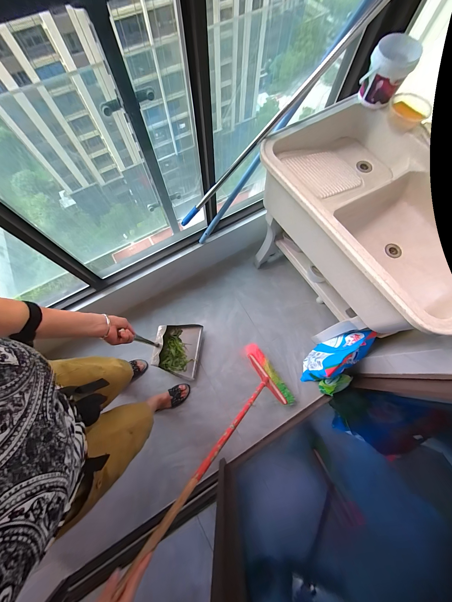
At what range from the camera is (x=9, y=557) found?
176 millimetres

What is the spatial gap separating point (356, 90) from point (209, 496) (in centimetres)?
191.3

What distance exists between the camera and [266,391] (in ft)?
4.05

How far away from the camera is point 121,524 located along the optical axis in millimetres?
1049

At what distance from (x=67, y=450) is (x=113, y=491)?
121.6cm

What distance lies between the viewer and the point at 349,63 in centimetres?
86.2

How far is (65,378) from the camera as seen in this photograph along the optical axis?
1.796 feet

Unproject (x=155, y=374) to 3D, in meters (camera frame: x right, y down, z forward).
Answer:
(-0.404, 0.424, 1.267)

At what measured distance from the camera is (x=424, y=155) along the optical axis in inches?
32.65

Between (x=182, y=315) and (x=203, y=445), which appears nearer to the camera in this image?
(x=203, y=445)

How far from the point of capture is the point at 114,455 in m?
0.54

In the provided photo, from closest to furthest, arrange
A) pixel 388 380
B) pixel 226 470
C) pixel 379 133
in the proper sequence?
pixel 379 133 → pixel 388 380 → pixel 226 470

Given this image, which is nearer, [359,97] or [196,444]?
[359,97]

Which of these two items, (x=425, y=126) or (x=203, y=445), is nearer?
(x=425, y=126)

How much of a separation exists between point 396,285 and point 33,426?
78.9cm

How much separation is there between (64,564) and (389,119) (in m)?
2.29

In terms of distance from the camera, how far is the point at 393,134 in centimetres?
84.1

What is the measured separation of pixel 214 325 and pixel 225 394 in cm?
40.3

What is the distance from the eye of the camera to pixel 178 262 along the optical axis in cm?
124.4

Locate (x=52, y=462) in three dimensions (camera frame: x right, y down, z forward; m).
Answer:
(-0.186, 0.173, 0.236)

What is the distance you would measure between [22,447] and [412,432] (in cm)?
122.2

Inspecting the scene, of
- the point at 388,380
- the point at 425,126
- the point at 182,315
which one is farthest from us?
the point at 182,315

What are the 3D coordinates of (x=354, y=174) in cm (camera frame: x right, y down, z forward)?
(50.9, -49.9, 87.5)
